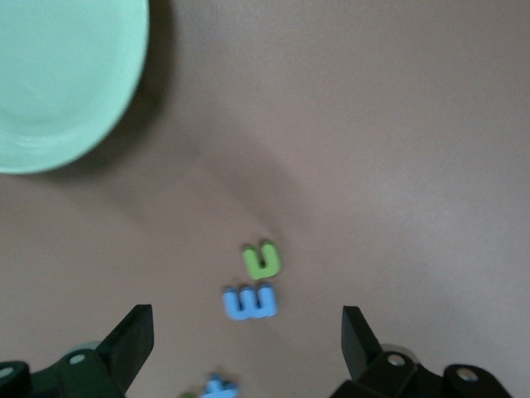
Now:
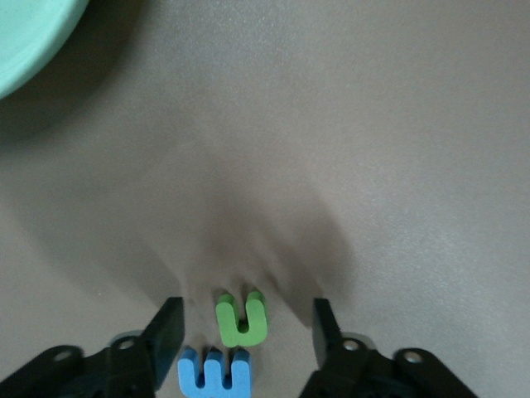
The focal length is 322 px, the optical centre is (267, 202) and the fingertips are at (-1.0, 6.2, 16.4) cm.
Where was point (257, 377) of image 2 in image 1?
[278, 299]
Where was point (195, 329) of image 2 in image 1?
[232, 272]
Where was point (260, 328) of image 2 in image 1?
[275, 262]
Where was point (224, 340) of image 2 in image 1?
[251, 275]
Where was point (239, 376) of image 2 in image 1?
[265, 299]
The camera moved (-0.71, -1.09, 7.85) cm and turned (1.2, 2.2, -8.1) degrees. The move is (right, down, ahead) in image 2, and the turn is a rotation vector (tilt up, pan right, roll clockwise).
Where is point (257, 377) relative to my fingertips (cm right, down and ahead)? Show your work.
Same point in image 1: (278, 299)
Lens distortion: small
Corrected for the turn = (278, 299) rotated by (-1.2, -2.2, 8.1) degrees = (251, 306)
Shift in y = 306 - 377 = -71 px
Pixels from centre = 306 - 202 = 104 px
Depth = (focal length * move down - pixels from centre * move ahead) / shift = (322 * (-1.09) - 104 * 7.85) / (-71) = (-350.98 - 816.4) / (-71) = -1167.38 / (-71) = 16.4 cm
Right of the camera = (x - centre x) * depth / focal length = (257 - 267) * 16.4 / 322 = -0.5 cm
Down from the camera = (y - centre y) * depth / focal length = (377 - 202) * 16.4 / 322 = 8.9 cm
From the fingertips = (right, down, depth) - fingertips = (-0.5, 8.9, 16.4) - (-1.0, 6.2, 16.4) = (0.5, 2.7, 0.0) cm
Between the fingers? no
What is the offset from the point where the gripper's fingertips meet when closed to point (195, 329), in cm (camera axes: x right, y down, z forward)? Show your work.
Same point in image 1: (232, 272)
Lens distortion: small
Corrected for the turn = (232, 272) rotated by (-1.2, -2.2, 8.1) degrees = (209, 273)
Shift in y = 273 - 329 = -56 px
Pixels from centre = 273 - 202 = 71 px
Depth = (focal length * move down - pixels from centre * move ahead) / shift = (322 * (-1.09) - 71 * 7.85) / (-56) = (-350.98 - 557.35) / (-56) = -908.33 / (-56) = 16.2 cm
Right of the camera = (x - centre x) * depth / focal length = (195 - 267) * 16.2 / 322 = -3.6 cm
Down from the camera = (y - centre y) * depth / focal length = (329 - 202) * 16.2 / 322 = 6.4 cm
From the fingertips = (right, down, depth) - fingertips = (-3.6, 6.4, 16.2) - (-1.0, 6.2, 16.4) = (-2.6, 0.2, -0.2) cm
Between the fingers? maybe
